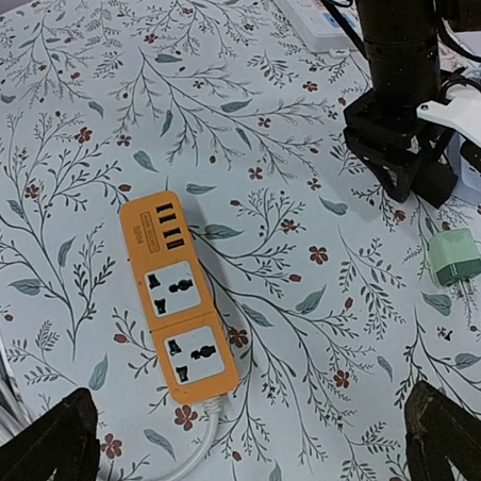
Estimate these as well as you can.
axial distance tip to the plug at [455, 263]: 17.4cm
fingers to the orange power strip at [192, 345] forward along the gripper's pointing direction: 11.7cm
sideways offset of the orange power strip from fingertips: 3.7cm left
